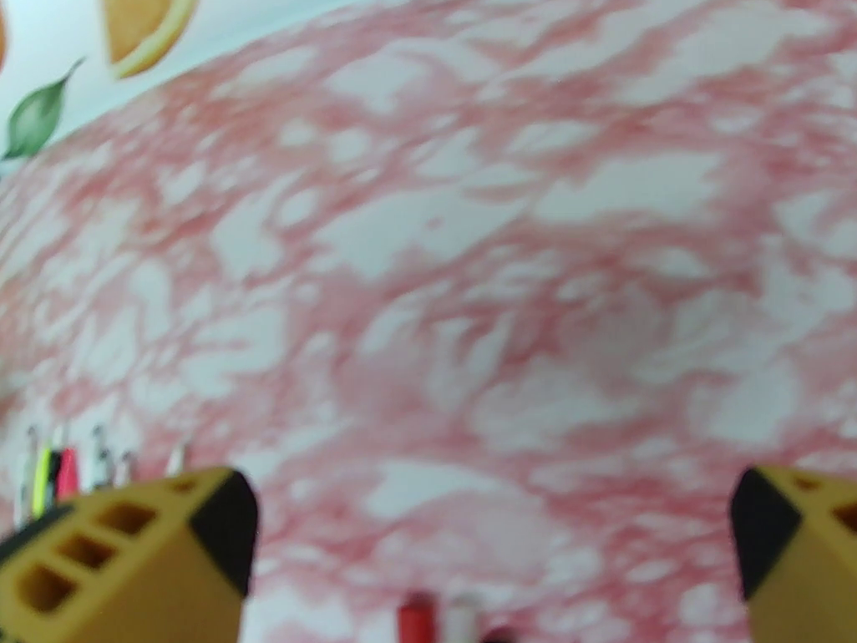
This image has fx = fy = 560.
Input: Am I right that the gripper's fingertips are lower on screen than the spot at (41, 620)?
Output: no
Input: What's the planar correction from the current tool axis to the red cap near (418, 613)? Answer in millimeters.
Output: 37 mm to the left; 159 mm down
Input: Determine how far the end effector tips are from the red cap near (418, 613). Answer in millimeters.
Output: 170 mm
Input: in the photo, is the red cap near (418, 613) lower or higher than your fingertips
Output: lower
